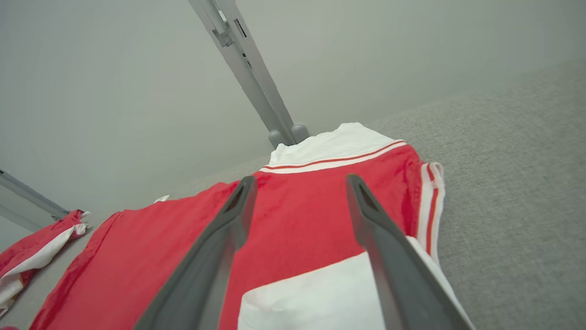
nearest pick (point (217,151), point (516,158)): point (516,158)
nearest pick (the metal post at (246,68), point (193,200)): point (193,200)
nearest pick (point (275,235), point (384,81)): point (275,235)
